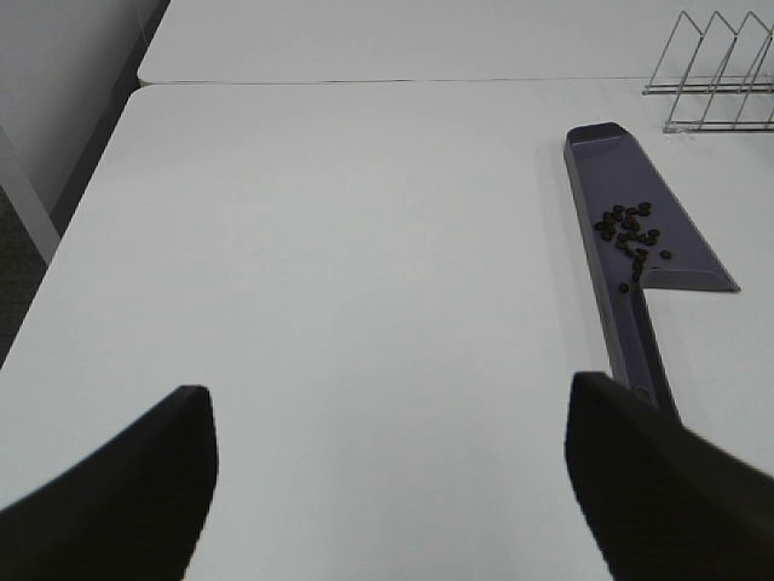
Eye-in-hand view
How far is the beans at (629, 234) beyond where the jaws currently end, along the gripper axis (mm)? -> 351 millimeters
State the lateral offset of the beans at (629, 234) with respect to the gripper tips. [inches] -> right by 7.9 inches
